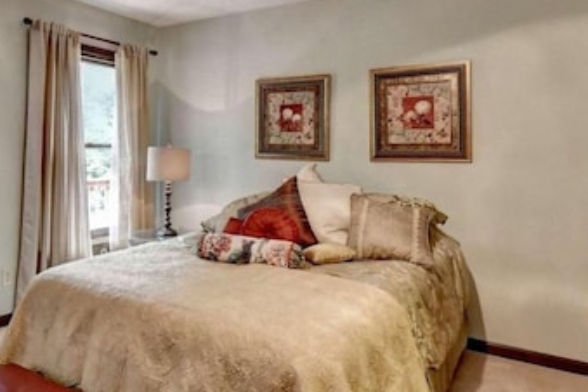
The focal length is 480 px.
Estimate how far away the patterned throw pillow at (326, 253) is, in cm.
259.2
